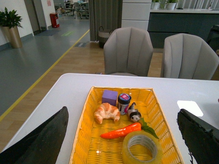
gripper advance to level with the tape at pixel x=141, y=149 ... 19 cm
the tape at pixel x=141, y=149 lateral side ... right
